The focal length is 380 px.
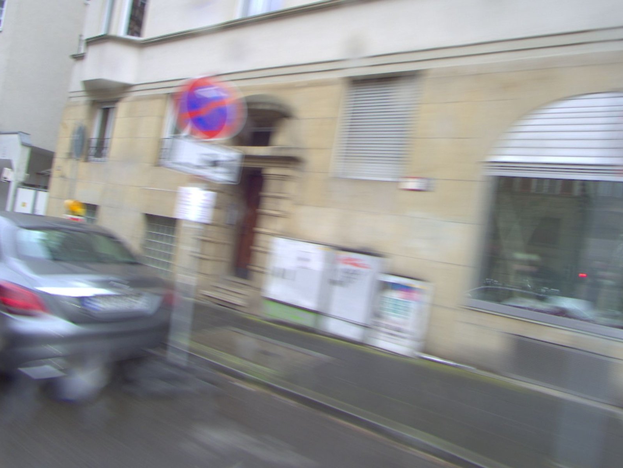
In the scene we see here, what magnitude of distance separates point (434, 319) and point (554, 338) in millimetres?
1508

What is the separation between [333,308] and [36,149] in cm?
1692

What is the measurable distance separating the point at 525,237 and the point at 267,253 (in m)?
4.25

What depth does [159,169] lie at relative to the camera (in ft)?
30.7

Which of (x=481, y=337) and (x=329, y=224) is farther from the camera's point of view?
(x=329, y=224)

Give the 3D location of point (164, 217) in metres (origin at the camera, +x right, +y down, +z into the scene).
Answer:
(-3.48, -0.38, 9.10)

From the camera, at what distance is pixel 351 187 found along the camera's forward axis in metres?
6.64

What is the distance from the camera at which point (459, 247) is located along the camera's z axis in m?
5.61

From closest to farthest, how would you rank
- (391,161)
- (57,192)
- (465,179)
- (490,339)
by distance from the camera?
(490,339) → (465,179) → (391,161) → (57,192)

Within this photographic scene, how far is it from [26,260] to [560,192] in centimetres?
639

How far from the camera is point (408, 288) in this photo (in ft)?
18.2

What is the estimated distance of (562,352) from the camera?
487cm

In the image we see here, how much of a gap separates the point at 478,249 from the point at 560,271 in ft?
3.60

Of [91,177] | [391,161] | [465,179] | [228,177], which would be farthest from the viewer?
[91,177]

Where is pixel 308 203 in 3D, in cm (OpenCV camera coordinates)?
(-5, -54, 708)

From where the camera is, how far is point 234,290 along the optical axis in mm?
7856

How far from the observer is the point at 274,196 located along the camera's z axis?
727cm

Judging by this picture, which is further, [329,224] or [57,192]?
[57,192]

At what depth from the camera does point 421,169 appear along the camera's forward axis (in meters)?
6.05

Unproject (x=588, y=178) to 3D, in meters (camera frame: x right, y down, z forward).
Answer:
(3.54, -0.68, 4.94)

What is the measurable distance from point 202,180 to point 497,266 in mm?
4281

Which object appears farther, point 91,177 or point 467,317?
point 91,177

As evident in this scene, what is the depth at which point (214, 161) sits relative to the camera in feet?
12.4
